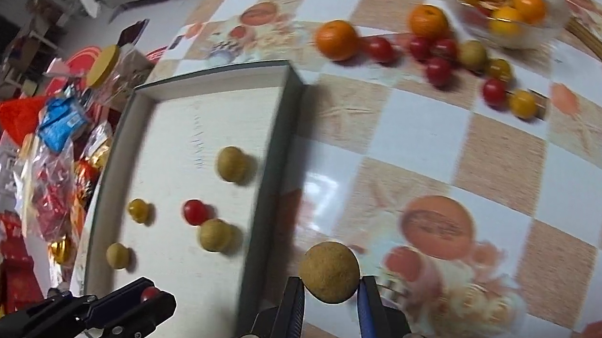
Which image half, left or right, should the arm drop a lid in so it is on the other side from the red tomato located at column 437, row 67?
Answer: left
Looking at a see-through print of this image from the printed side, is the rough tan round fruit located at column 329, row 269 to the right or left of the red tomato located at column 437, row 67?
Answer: left
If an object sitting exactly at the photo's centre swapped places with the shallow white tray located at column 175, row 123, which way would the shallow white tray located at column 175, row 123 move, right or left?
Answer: right
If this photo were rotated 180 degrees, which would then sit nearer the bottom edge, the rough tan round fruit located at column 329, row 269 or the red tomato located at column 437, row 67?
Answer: the red tomato
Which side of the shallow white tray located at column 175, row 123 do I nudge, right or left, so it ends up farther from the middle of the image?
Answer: right
